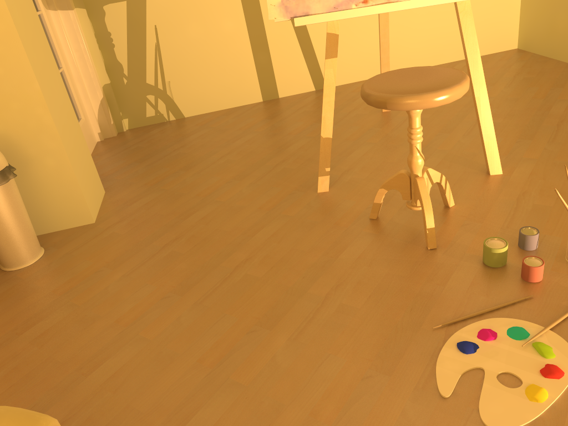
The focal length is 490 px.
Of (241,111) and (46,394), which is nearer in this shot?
(46,394)

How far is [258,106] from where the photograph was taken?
351 centimetres

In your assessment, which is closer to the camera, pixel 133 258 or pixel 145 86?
pixel 133 258

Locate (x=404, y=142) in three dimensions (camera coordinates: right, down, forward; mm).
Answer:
(623, -364, 2554)

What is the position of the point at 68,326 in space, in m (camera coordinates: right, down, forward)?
(-0.73, 0.39, 1.66)

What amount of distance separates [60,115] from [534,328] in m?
2.01

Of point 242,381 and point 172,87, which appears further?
point 172,87

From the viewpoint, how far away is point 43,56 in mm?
2131

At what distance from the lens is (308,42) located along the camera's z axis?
3.47m

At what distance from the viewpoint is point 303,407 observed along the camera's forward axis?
1.23 metres

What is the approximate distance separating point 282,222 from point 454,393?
102cm

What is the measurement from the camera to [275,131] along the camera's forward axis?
9.86ft

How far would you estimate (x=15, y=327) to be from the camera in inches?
67.3

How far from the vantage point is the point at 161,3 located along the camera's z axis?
3.20m

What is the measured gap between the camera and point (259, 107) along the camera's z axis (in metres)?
3.50

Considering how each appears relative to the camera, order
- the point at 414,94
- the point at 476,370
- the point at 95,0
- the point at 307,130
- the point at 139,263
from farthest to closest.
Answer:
1. the point at 95,0
2. the point at 307,130
3. the point at 139,263
4. the point at 414,94
5. the point at 476,370

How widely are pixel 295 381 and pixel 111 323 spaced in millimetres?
699

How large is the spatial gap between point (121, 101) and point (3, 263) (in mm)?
1708

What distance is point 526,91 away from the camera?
292 centimetres

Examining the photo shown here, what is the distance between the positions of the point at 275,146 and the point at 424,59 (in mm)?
1606

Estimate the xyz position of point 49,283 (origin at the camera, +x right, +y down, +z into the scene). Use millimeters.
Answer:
(-917, 276, 1920)

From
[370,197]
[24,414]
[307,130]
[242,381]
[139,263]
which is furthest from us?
[307,130]

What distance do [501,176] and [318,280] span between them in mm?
985
